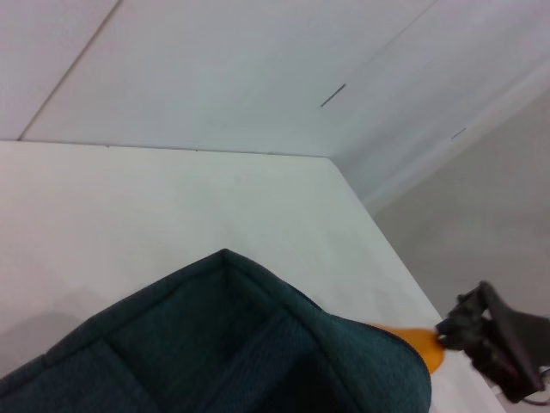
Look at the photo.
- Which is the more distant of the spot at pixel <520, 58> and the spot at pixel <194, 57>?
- the spot at pixel <520, 58>
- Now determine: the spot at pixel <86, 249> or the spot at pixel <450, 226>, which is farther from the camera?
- the spot at pixel <450, 226>
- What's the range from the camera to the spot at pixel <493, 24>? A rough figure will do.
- 29 in
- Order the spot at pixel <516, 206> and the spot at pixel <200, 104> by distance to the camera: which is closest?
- the spot at pixel <200, 104>
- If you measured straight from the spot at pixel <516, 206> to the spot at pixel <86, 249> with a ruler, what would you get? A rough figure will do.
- 49 in
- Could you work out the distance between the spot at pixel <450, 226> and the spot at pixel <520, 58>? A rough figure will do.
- 24 in
